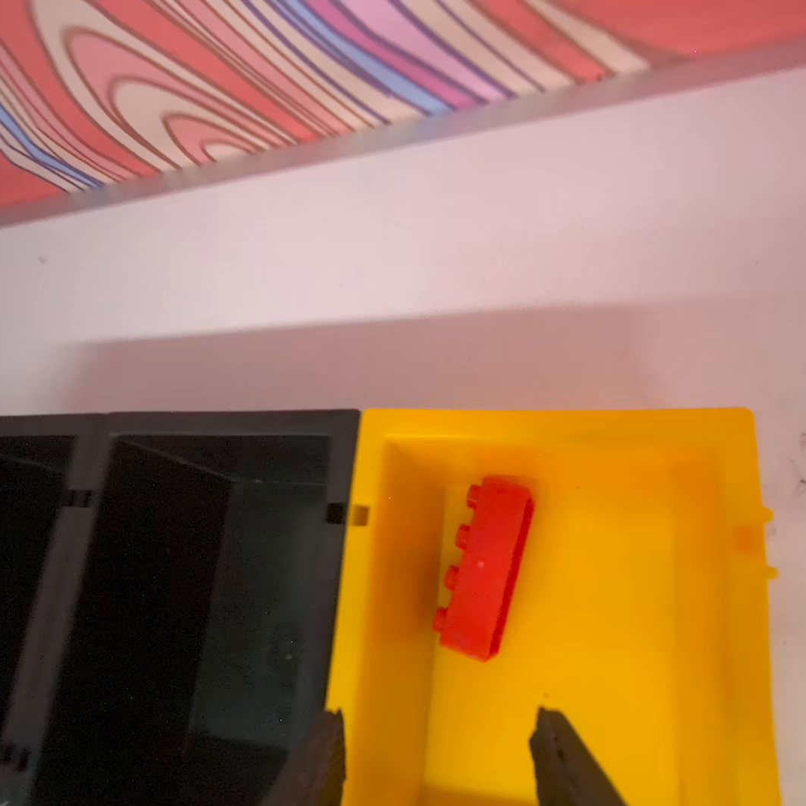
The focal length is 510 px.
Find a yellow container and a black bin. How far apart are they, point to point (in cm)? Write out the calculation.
Yellow container: pixel (634, 646), depth ≈ 20.1 cm
Black bin: pixel (85, 668), depth ≈ 19.8 cm
Gap across the image ≈ 21.5 cm
Depth gap = 20.1 − 19.8 = 0.3 cm
Distance = √(gap across the image² + depth gap²) = √(21.5² + 0.3²) = 21.5 cm
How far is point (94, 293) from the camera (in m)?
0.36
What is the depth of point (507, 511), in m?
0.20
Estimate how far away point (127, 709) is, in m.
0.22
